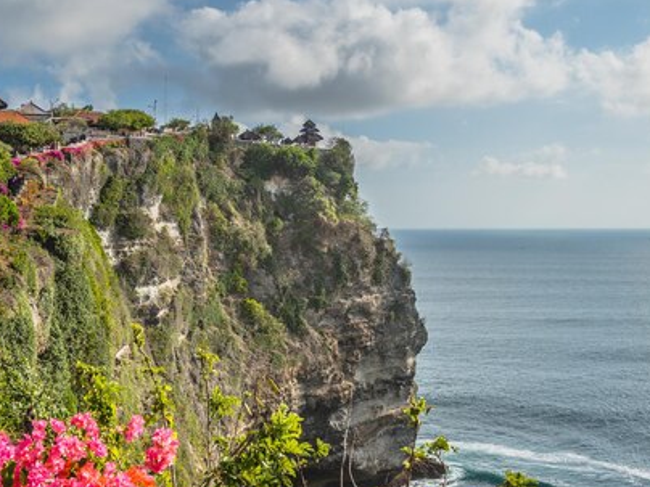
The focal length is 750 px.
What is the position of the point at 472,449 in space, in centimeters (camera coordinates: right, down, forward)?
(1367, 1921, 7044)

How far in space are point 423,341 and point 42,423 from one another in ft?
217

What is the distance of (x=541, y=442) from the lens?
7158 cm

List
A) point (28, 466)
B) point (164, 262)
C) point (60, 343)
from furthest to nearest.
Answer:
point (164, 262), point (60, 343), point (28, 466)

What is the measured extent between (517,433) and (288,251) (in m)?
28.7

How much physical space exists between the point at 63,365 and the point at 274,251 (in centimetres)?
3961

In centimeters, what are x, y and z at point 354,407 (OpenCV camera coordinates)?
(270, 1504, 6855)

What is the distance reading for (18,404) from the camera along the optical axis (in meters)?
19.2

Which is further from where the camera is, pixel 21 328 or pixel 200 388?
pixel 200 388

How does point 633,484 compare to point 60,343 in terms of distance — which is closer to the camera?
point 60,343

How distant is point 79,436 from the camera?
31.6 ft

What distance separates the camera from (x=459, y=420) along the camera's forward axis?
78.1 m

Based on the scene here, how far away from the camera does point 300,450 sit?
991 cm

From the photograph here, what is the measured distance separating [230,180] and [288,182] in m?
6.38

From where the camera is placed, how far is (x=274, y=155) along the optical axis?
75.1 meters

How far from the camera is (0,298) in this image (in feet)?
88.4

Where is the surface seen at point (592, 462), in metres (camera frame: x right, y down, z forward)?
(23.28, 19.09, 66.57)

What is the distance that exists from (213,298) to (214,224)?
24.1ft

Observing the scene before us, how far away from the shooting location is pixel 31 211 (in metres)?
41.3

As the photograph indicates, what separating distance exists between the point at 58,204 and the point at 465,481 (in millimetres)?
41036

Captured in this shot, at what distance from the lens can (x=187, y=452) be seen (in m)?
47.6

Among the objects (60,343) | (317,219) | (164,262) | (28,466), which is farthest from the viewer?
(317,219)

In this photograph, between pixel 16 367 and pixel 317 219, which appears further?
pixel 317 219
